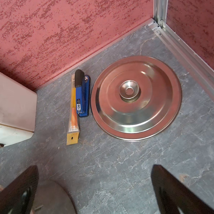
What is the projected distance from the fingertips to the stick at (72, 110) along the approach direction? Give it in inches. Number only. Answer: 12.0
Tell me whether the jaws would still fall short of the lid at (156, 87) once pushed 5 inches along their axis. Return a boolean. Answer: True
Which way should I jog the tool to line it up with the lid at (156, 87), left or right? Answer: right
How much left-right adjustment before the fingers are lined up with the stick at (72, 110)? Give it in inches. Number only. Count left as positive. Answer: 2.9
